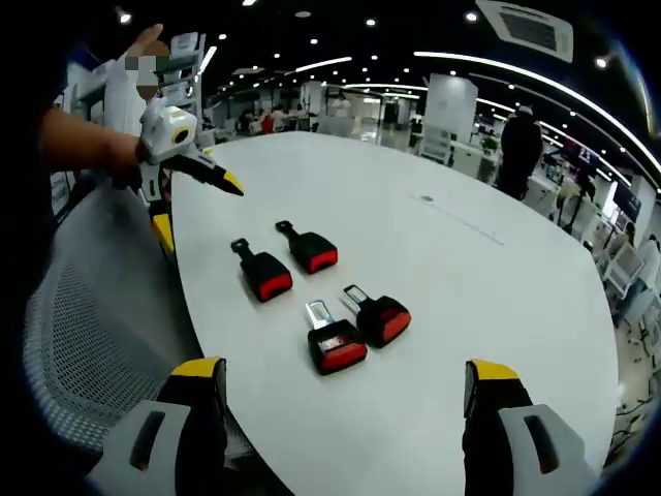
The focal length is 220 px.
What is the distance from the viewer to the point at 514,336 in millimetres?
233

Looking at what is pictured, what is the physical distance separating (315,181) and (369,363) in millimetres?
504

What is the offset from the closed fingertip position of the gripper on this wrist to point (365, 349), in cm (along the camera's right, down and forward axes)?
(2.5, 3.3, 8.5)

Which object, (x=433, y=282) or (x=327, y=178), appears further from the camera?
(x=327, y=178)

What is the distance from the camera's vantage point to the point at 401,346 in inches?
9.11

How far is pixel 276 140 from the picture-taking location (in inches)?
44.09

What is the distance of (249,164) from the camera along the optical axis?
0.71m

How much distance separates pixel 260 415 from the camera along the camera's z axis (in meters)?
0.16

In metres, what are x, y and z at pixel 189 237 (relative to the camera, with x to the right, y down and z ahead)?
(-0.290, -0.039, 0.363)

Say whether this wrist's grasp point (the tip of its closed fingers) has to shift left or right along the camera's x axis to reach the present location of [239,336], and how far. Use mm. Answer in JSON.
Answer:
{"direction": "left", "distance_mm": 117}

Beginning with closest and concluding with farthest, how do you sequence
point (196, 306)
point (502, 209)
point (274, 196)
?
point (196, 306) → point (274, 196) → point (502, 209)

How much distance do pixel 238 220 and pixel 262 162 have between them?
42.7cm

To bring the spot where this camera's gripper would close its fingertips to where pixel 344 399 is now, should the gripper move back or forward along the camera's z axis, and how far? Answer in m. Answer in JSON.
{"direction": "forward", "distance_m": 0.057}

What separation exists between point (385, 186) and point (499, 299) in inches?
16.97

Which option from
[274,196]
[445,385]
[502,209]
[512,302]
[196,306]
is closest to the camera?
[445,385]

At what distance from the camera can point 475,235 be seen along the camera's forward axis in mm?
439

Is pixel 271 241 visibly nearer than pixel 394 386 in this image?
No

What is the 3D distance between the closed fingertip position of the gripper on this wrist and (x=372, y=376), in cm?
10.4

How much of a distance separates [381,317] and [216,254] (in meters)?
0.28

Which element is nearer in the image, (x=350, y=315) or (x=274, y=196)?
(x=350, y=315)

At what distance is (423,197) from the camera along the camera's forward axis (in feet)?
1.85

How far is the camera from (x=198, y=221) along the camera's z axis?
1.332 feet

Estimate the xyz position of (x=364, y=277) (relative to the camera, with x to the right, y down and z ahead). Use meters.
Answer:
(0.040, 0.029, 0.315)

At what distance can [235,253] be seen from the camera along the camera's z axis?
33.5 centimetres

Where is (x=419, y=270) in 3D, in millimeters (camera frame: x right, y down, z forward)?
(133, 21, 334)

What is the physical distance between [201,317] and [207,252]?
0.453 feet

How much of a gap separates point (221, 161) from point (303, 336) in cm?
85.4
